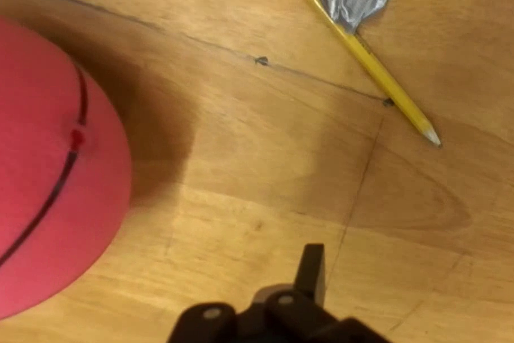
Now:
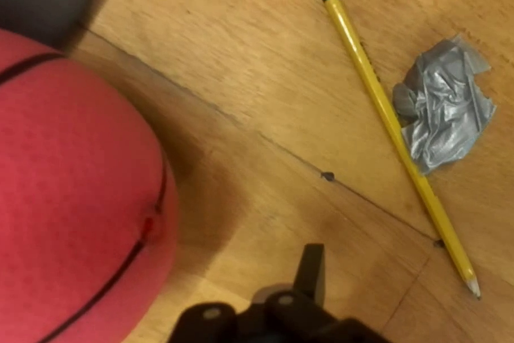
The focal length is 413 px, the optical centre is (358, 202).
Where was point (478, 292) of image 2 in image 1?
[438, 141]
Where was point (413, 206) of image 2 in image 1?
[353, 70]
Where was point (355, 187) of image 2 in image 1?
[291, 66]
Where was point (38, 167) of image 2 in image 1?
out of view
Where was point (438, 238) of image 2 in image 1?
[386, 97]
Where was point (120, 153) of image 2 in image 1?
[25, 76]
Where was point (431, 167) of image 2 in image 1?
[353, 24]
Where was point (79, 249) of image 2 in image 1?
[14, 163]
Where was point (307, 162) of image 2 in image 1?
[237, 51]
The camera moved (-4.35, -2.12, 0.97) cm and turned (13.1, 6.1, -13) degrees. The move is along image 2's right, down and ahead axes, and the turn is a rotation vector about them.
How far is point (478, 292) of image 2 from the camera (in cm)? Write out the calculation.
In image 1: (438, 141)
Lens distortion: small
Corrected for the turn = (438, 141) rotated by (-13.1, -6.1, 13) degrees = (394, 250)
Parallax in x = 394 - 478 = -84 px
Pixels from centre = 394 - 358 = 36 px
Depth = (focal length * move right - pixels from centre * move ahead) / parallax = (413 * (-4.35) - 36 * 0.97) / (-84) = (-1796.55 - 34.92) / (-84) = -1831.47 / (-84) = 21.8 cm
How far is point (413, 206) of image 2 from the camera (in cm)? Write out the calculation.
In image 1: (353, 70)
Lens distortion: small
Corrected for the turn = (353, 70) rotated by (-13.1, -6.1, 13) degrees = (328, 165)
Parallax in x = 328 - 413 = -85 px
Pixels from centre = 328 - 358 = -30 px
Depth = (focal length * move right - pixels from centre * move ahead) / parallax = (413 * (-4.35) - (-30) * 0.97) / (-85) = (-1796.55 - (-29.1)) / (-85) = -1767.45 / (-85) = 20.8 cm
